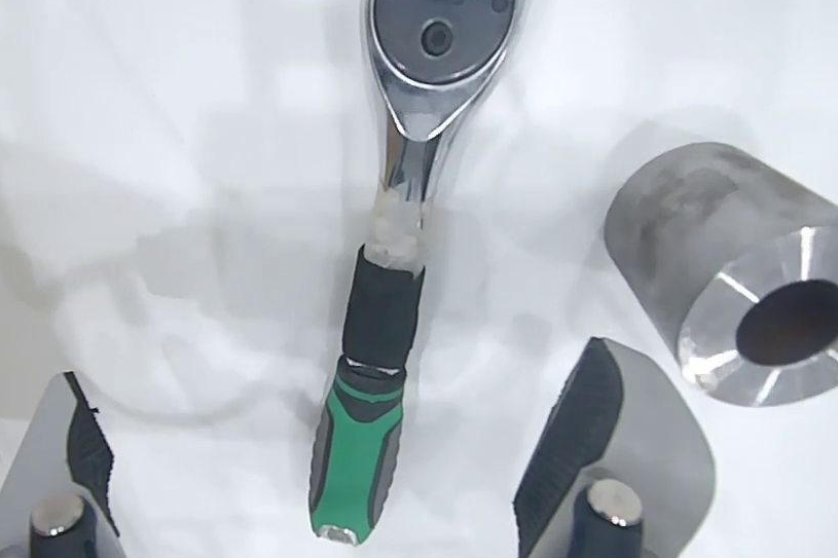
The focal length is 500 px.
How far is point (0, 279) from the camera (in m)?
0.169
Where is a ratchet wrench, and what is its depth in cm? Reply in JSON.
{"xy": [412, 121], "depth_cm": 10.4}
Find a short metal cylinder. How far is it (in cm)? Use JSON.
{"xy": [760, 279], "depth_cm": 8.1}
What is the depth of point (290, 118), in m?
0.125
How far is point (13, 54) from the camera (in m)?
0.125
